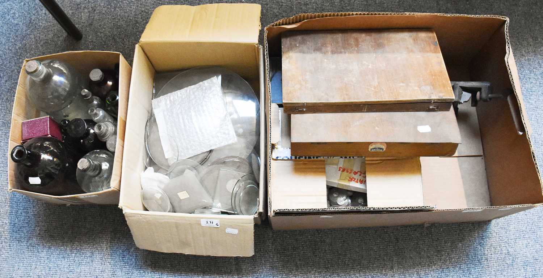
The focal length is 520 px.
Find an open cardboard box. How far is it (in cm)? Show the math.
Location: (180, 54)
Edges: (180, 251), (201, 6)
Size in pixels = √((201 - 180)² + (251 - 6)²) = 246 px
Physical size ≈ 61.7 cm
Depth = focal length × physical size / size in pixels = 520 × 61.7 / 246 = 130.4 cm
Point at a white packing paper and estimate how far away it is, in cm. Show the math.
Location: (194, 120)
Edges: (160, 139), (224, 101)
Size in pixels = √((224 - 160)² + (139 - 101)²) = 74 px
Physical size ≈ 19.6 cm
Depth = focal length × physical size / size in pixels = 520 × 19.6 / 74 = 137.7 cm
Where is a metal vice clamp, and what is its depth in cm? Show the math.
Location: (486, 97)
Edges: (450, 83), (520, 112)
Size in pixels = √((520 - 450)² + (112 - 83)²) = 76 px
Physical size ≈ 18.4 cm
Depth = focal length × physical size / size in pixels = 520 × 18.4 / 76 = 125.9 cm
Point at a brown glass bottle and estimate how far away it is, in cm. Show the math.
Location: (46, 167)
Edges: (15, 146), (82, 191)
Size in pixels = √((82 - 15)² + (191 - 146)²) = 81 px
Physical size ≈ 19.6 cm
Depth = focal length × physical size / size in pixels = 520 × 19.6 / 81 = 125.8 cm
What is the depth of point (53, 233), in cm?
144.5
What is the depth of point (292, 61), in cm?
125.4
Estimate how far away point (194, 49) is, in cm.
134.5
